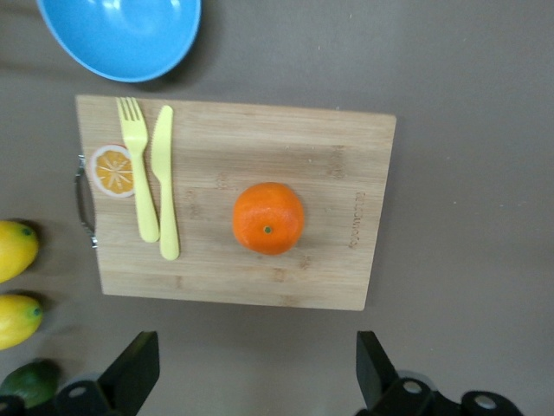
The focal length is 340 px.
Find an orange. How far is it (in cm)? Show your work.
Location: (268, 212)
Edge pixels: (268, 182), (268, 254)
Apparent size = 254 - 182 = 72 px
Real size ≈ 7.2 cm
Distance = focal length · real size / apparent size = 340 · 7.2 / 72 = 34.0 cm
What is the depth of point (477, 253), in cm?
40.6
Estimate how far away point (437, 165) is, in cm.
37.1
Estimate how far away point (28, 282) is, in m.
0.43
